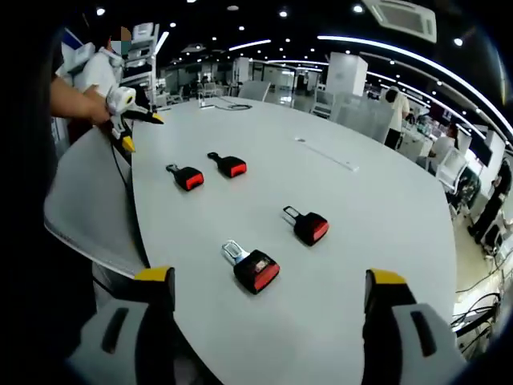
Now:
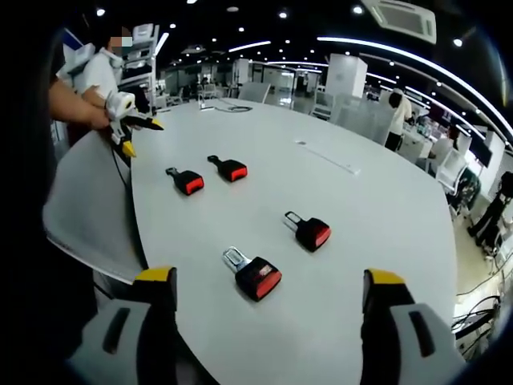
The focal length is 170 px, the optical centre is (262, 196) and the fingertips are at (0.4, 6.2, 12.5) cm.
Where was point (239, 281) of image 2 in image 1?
[237, 274]
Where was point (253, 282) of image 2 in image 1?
[251, 275]
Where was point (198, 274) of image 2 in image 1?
[197, 268]
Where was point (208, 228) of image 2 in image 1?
[207, 222]
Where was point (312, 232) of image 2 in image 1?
[310, 226]
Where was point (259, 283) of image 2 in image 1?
[257, 276]
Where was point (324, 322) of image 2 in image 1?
[322, 315]
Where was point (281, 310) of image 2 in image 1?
[279, 303]
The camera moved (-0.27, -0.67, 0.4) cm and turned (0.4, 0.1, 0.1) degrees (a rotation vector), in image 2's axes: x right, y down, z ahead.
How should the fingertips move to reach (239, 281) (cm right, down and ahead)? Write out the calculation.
In image 1: (237, 274)
Lens distortion: small
Without the rotation = (237, 274) rotated by (-0.4, -0.1, -0.1) degrees = (237, 276)
Disparity in y = 276 - 281 = -5 px, too small to triangulate
Estimated depth ≈ 19.8 cm
Right of the camera ≈ -3.0 cm
Down from the camera ≈ 10.9 cm
Offset = (right, down, depth) - fingertips = (-3.0, 10.9, 19.8) - (0.4, 6.2, 12.5) = (-3.4, 4.7, 7.3) cm
Between the fingers? no
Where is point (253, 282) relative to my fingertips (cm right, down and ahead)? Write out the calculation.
In image 1: (251, 275)
Lens distortion: small
Without the rotation = (251, 275) rotated by (-0.4, -0.1, -0.1) degrees = (251, 276)
Disparity in y = 276 - 282 = -6 px, too small to triangulate
Estimated depth ≈ 18.9 cm
Right of the camera ≈ -1.1 cm
Down from the camera ≈ 10.6 cm
Offset = (right, down, depth) - fingertips = (-1.1, 10.6, 18.9) - (0.4, 6.2, 12.5) = (-1.5, 4.4, 6.4) cm
Between the fingers? no
